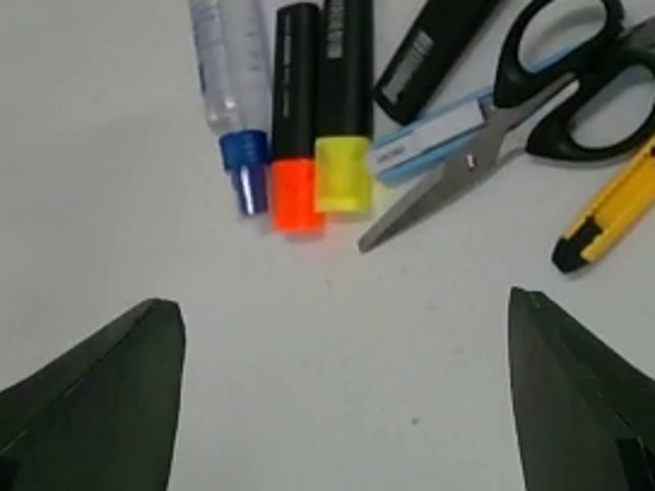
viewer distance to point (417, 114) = 395 mm
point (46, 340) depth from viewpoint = 587 mm
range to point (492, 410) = 374 mm
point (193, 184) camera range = 495 mm
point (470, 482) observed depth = 381 mm
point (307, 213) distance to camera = 424 mm
